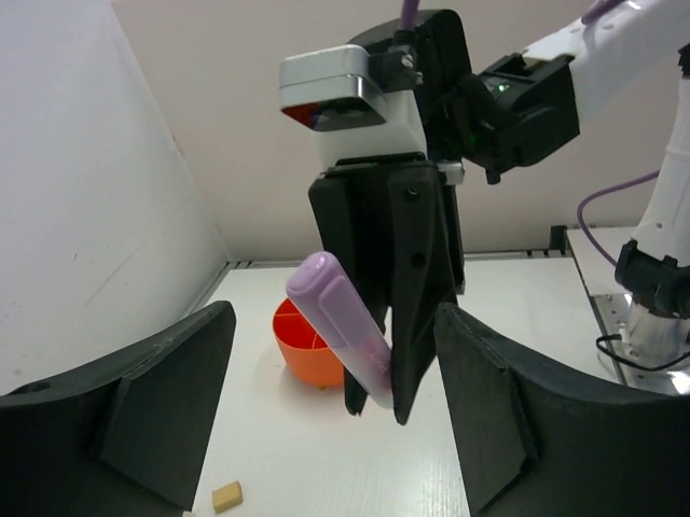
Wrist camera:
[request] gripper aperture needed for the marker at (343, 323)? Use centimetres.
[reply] 2.2 centimetres.
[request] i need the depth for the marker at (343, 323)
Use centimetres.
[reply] 16.9 centimetres.
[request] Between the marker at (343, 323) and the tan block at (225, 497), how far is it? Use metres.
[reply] 0.434 metres.
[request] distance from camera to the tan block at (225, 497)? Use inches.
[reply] 19.4 inches.
